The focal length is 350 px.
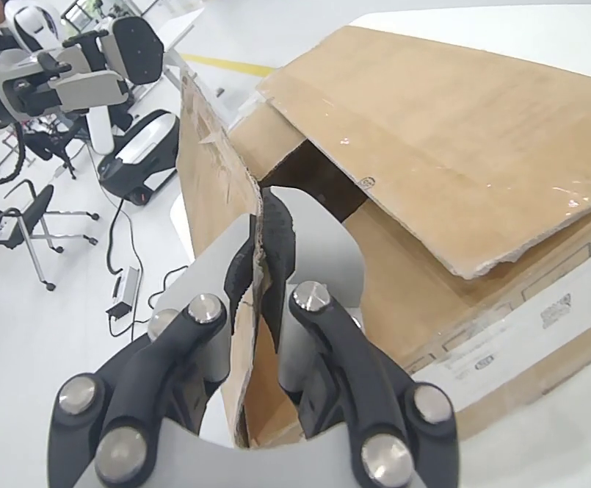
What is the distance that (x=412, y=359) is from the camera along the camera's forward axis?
0.15 metres

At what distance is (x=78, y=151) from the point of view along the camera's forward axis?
3.86m

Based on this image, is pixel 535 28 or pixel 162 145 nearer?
pixel 535 28

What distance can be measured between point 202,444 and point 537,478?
25.8 cm

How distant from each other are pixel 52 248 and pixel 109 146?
1103 mm

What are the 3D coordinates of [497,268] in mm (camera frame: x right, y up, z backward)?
(80, -10, -147)

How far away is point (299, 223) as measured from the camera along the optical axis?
0.10 meters

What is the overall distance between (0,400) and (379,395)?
2.74m

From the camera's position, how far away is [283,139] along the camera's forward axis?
0.29 m

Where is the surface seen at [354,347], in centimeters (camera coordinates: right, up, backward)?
(1.2, -2.2, -7.8)

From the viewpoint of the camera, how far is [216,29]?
150.85 inches

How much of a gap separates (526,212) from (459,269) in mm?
35

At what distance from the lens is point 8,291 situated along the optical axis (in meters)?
2.84

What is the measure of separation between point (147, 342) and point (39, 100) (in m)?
0.24

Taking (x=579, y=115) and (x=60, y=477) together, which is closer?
(x=60, y=477)

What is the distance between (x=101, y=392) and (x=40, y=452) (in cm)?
205.3

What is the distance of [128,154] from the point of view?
206.6 centimetres

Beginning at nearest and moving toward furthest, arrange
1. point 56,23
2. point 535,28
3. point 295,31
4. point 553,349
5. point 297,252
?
point 297,252 < point 553,349 < point 535,28 < point 56,23 < point 295,31

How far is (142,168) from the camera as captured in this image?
2086 mm

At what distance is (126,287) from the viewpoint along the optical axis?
5.550 feet

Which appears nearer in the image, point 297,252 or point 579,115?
point 297,252

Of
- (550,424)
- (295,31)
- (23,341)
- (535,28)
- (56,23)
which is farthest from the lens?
(295,31)

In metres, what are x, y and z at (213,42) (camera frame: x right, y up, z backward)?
(-0.931, 2.230, -3.660)
